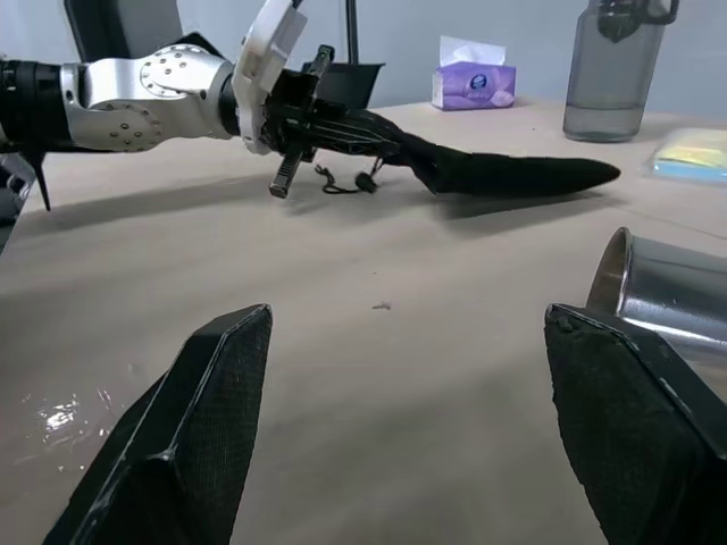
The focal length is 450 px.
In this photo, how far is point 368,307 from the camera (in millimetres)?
220

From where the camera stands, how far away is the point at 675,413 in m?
0.060

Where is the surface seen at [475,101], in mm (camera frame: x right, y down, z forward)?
(190, -281, 727)

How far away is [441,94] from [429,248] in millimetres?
531

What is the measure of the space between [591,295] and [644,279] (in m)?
0.033

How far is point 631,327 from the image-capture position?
78 mm

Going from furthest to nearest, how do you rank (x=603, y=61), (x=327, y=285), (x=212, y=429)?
(x=603, y=61), (x=327, y=285), (x=212, y=429)

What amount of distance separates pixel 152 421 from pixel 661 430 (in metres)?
0.070

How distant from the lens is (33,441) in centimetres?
15.7

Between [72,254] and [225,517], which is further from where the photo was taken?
[72,254]

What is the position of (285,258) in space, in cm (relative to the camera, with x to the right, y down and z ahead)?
(-4.4, -0.9, 27.2)

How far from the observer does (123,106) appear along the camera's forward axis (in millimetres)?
326

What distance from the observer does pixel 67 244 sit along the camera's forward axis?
31.0 cm

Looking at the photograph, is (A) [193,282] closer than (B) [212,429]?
No

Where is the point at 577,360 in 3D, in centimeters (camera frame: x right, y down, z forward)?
(4.1, 1.6, 8.4)

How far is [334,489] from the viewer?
0.418ft

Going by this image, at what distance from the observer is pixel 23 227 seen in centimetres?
34.3

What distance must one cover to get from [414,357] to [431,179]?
6.55 inches

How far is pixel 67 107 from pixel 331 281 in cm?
24.5

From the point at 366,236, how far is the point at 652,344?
230 mm

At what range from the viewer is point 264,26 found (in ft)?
0.890

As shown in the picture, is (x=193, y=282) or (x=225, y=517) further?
(x=193, y=282)

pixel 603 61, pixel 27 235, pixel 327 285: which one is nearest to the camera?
pixel 327 285
